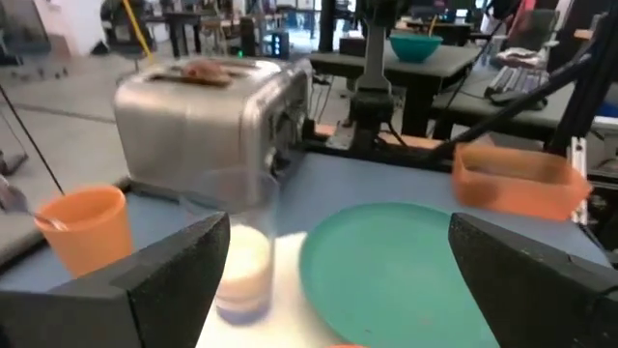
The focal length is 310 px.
Prompt: What's the sideways correction so the jaws line up with the spoon handle near (12, 201)?
a) right 0.297 m
b) left 0.297 m
Response: b

Prompt: Tool tip moves 0.3 m along its heading. Still short of the spoon handle near (12, 201) afterwards?
a) No
b) Yes
Response: a

